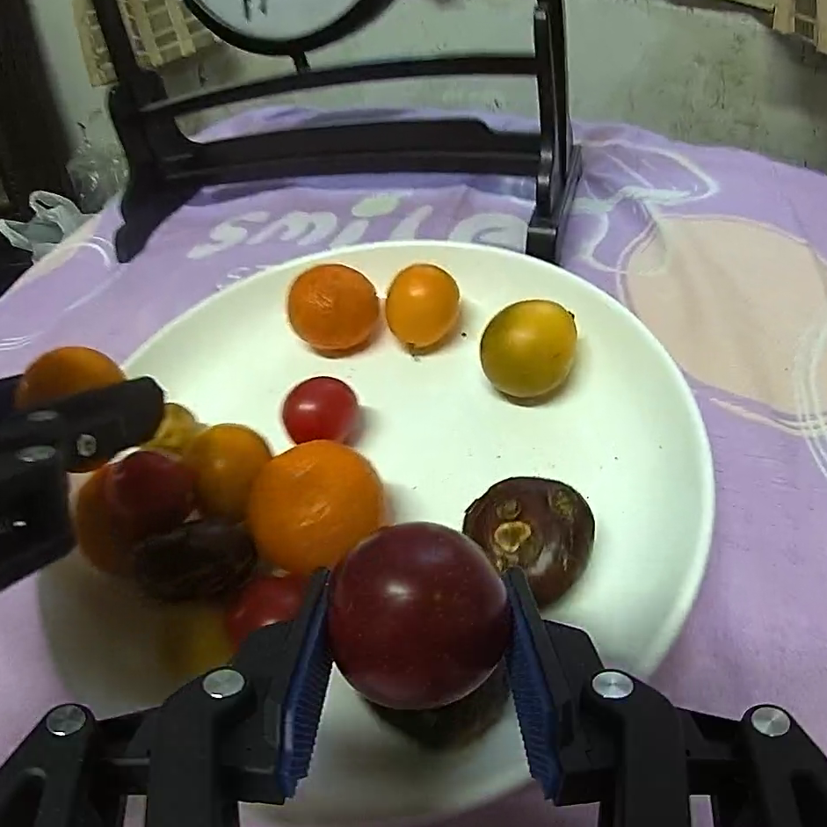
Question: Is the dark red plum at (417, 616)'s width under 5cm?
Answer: Yep.

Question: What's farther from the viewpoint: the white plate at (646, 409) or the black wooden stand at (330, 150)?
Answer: The black wooden stand.

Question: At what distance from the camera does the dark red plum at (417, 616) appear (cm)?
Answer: Approx. 9.1cm.

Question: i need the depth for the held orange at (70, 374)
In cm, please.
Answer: Approx. 12.8cm.

